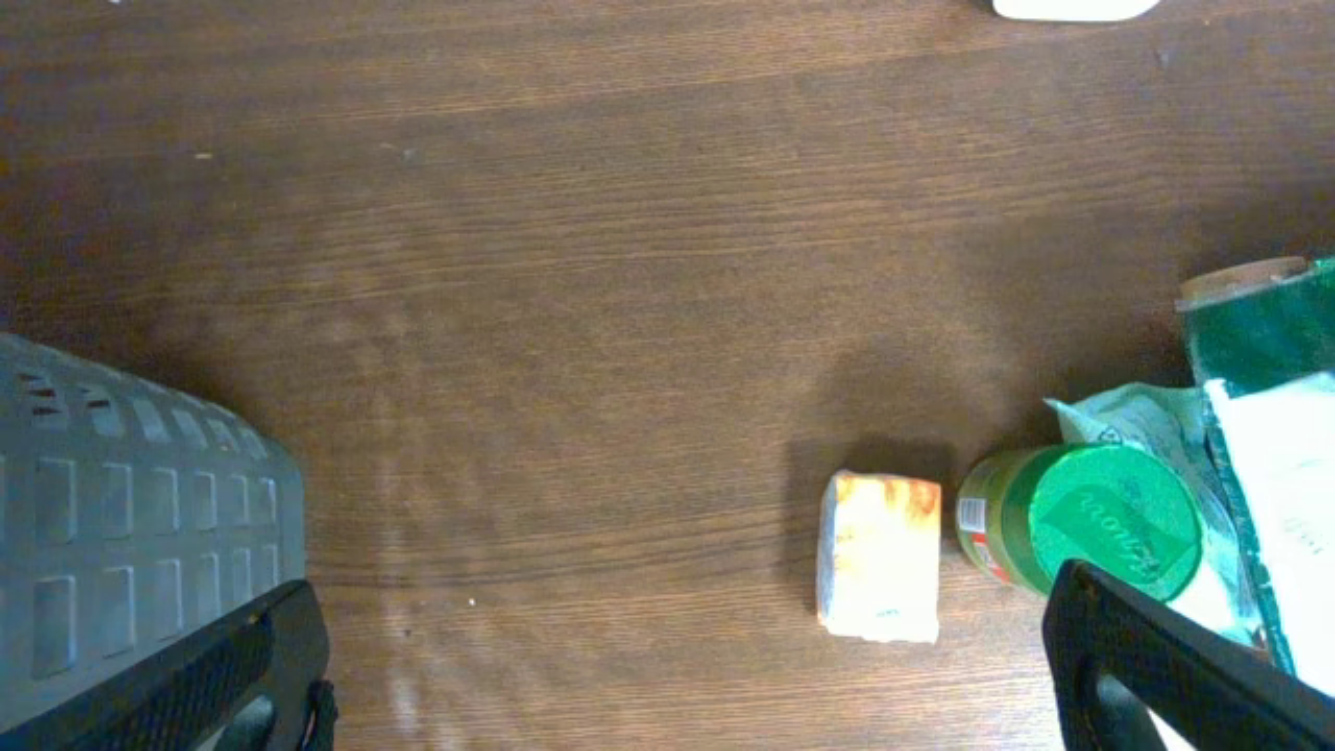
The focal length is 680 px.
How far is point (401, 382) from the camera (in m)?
0.375
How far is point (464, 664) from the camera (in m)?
0.348
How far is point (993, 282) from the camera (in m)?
0.367
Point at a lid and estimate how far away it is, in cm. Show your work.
Location: (1114, 518)
Edge pixels: (1034, 500), (1199, 535)
Size in pixels = √((1199 - 1034)² + (535 - 500)²) = 169 px
Real size ≈ 6.3 cm
Depth = focal length × real size / size in pixels = 680 × 6.3 / 169 = 25.3 cm
